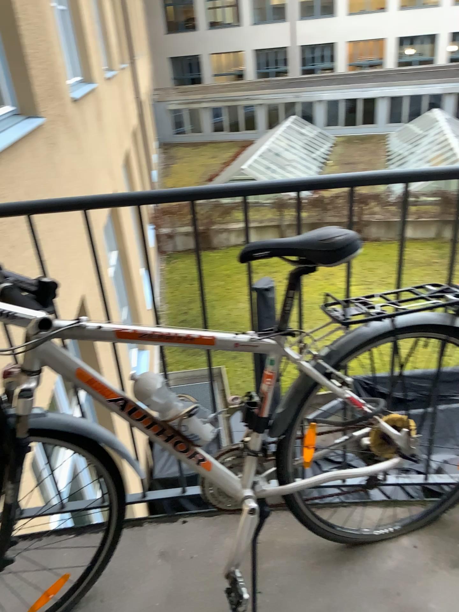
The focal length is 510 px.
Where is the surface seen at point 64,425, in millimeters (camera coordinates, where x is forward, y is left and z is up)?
(1144, 369, -284)

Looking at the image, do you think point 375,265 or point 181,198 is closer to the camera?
point 181,198

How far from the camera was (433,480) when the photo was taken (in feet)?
4.66

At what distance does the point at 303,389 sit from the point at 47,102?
2.99 m

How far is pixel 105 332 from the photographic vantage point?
1.06 metres

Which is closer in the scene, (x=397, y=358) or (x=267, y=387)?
(x=267, y=387)

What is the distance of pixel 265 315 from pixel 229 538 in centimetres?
71

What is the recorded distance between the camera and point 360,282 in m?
1.36

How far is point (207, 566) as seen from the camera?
4.68 ft

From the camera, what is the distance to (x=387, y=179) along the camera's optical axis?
123cm

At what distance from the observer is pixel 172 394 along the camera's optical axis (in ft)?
3.83

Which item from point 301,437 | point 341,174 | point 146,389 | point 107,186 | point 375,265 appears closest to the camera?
point 146,389

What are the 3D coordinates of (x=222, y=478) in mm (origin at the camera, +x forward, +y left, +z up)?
(1265, 15, -446)

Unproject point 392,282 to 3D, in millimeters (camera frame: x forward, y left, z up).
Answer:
(1374, -443, 47)

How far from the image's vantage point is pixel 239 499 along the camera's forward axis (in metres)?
1.29

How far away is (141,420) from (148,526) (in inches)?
21.7

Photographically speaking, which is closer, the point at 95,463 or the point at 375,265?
the point at 95,463

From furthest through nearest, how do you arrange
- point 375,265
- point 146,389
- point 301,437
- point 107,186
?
point 107,186, point 375,265, point 301,437, point 146,389

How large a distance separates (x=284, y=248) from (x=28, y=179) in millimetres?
2103

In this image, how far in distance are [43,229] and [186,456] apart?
6.37 feet

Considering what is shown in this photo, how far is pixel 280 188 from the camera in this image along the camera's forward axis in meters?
1.18

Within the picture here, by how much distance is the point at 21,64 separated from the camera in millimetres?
3227

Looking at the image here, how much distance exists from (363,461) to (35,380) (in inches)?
35.0
